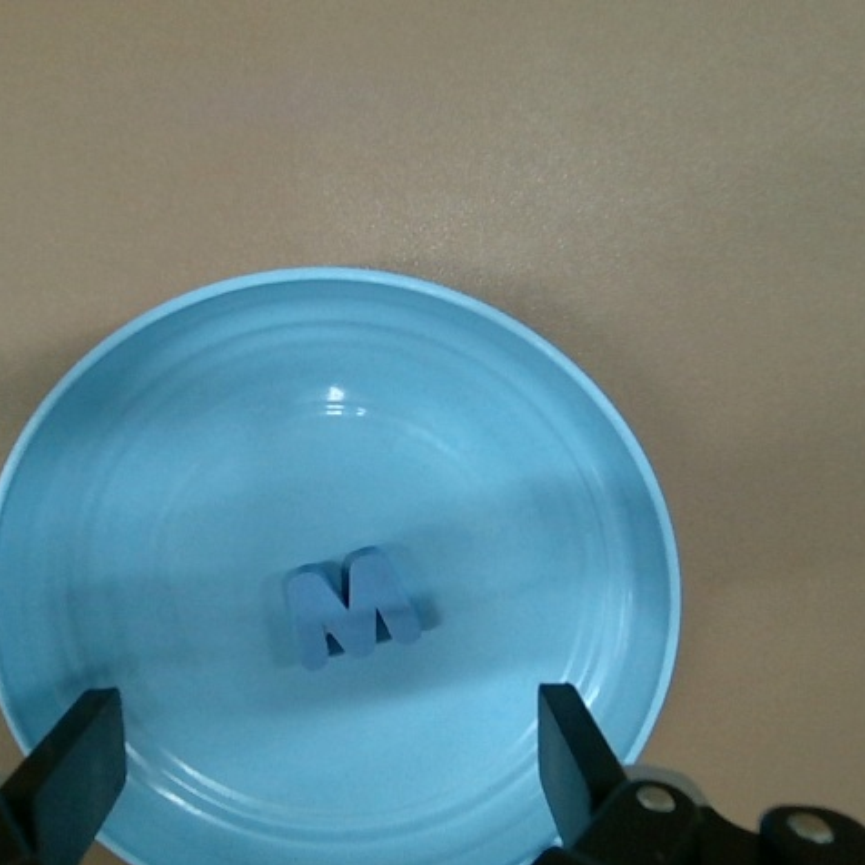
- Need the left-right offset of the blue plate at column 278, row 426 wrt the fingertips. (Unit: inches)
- 0.7 inches to the left
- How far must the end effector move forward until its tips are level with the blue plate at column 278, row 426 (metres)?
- ~0.050 metres
